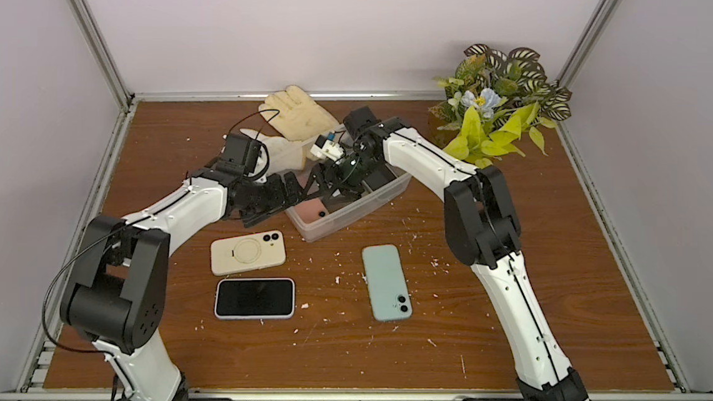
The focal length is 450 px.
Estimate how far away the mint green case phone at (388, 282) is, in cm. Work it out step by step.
Actual span ≈ 14.8 cm
Edge pixels: (381, 245), (395, 319)
Span in the image = √((395 - 381)² + (319 - 245)²) = 75 px
Depth = focal length · actual span / span in the image = 450 · 14.8 / 75 = 88.8 cm
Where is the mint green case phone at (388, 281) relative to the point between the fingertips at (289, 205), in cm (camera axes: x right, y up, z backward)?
19.9, -14.6, 4.2
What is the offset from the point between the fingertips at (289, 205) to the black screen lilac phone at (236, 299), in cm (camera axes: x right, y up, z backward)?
-10.2, -17.6, 5.5
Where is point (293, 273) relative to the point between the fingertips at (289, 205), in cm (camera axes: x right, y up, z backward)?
0.9, -13.4, 2.3
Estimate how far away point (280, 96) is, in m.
1.227
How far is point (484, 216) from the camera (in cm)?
67.8
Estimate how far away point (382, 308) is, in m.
0.865
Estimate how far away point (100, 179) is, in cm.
113.4
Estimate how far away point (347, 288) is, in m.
0.902
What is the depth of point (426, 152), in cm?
74.2
